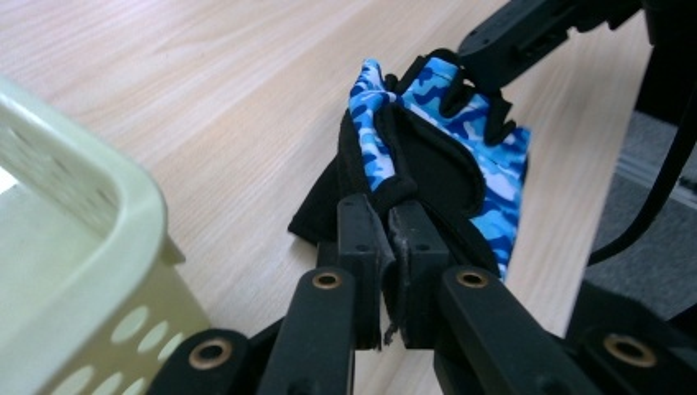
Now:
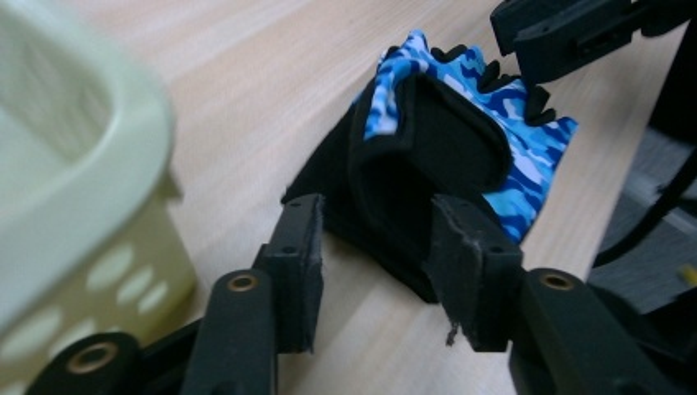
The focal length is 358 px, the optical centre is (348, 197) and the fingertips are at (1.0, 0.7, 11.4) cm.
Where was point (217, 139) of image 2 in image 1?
[221, 195]
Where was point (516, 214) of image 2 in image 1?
[501, 235]
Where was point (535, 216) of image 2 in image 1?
[515, 233]
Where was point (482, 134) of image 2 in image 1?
[452, 158]
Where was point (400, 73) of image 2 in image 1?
[376, 107]
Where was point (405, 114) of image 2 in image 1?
[393, 147]
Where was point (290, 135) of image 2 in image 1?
[284, 183]
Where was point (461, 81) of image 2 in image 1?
[423, 108]
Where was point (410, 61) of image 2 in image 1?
[379, 94]
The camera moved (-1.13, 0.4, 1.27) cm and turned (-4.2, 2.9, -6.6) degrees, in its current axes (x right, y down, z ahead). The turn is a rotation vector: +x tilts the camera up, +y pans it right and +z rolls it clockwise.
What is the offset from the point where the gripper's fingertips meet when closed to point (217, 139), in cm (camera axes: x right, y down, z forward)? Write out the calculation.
Match in image 1: (221, 195)
Lens distortion: small
With the camera's turn undone = (221, 195) rotated by (4.2, -2.9, 6.6) degrees = (202, 152)
Shift in x = 202 - 217 = -15 px
Pixels from centre = 202 - 348 = -146 px
Depth = (focal length × move right - pixels from centre × move ahead) / shift = (358 × (-1.13) - (-146) × 1.27) / (-15) = (-404.54 - (-185.42)) / (-15) = -219.12 / (-15) = 14.6 cm
Right of the camera = (x - centre x) × depth / focal length = (217 - 348) × 14.6 / 358 = -5.3 cm
Down from the camera = (y - centre y) × depth / focal length = (139 - 197) × 14.6 / 358 = -2.4 cm
From the fingertips = (right, down, depth) - fingertips = (-5.3, -2.4, 14.6) - (1.0, 0.7, 11.4) = (-6.3, -3.1, 3.2) cm
Between the fingers? no
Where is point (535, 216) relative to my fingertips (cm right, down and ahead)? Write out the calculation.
Match in image 1: (515, 233)
Lens distortion: small
With the camera's turn undone = (515, 233) rotated by (4.2, -2.9, 6.6) degrees = (489, 224)
Shift in x = 489 - 535 = -46 px
Pixels from centre = 489 - 348 = 141 px
Depth = (focal length × move right - pixels from centre × move ahead) / shift = (358 × (-1.13) - 141 × 1.27) / (-46) = (-404.54 - 179.07) / (-46) = -583.61 / (-46) = 12.7 cm
Right of the camera = (x - centre x) × depth / focal length = (535 - 348) × 12.7 / 358 = 6.6 cm
Down from the camera = (y - centre y) × depth / focal length = (216 - 197) × 12.7 / 358 = 0.7 cm
From the fingertips = (right, down, depth) - fingertips = (6.6, 0.7, 12.7) - (1.0, 0.7, 11.4) = (5.6, 0.0, 1.3) cm
Between the fingers? no
